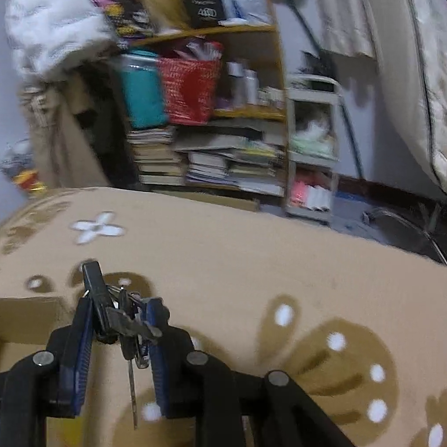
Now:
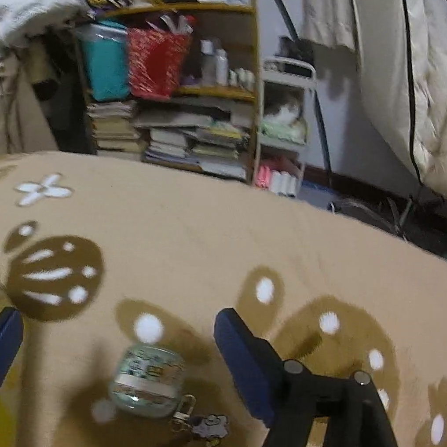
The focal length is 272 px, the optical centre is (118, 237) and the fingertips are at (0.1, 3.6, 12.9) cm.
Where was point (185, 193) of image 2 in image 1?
[220, 228]
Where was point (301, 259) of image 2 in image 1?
[316, 286]
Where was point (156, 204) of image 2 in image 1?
[195, 240]
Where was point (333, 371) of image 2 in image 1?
[335, 383]
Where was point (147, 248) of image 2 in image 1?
[188, 281]
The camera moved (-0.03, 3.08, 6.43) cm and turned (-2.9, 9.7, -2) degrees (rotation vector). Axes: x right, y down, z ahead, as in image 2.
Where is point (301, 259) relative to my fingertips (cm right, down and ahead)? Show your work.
In image 1: (316, 286)
Lens distortion: too large to triangulate
Estimated depth ≈ 24.7 cm
Right of the camera ≈ 20.0 cm
Down from the camera ≈ 2.5 cm
From the fingertips = (right, down, depth) - fingertips = (20.0, 2.5, 24.7) - (0.1, 3.6, 12.9) = (19.9, -1.1, 11.8) cm
Between the fingers? no
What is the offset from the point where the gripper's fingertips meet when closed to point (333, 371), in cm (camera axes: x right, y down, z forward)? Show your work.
In image 1: (335, 383)
Lens distortion: too large to triangulate
Estimated depth ≈ 15.4 cm
Right of the camera ≈ 18.2 cm
Down from the camera ≈ 11.4 cm
From the fingertips = (right, down, depth) - fingertips = (18.2, 11.4, 15.4) - (0.1, 3.6, 12.9) = (18.1, 7.8, 2.5) cm
Between the fingers? no
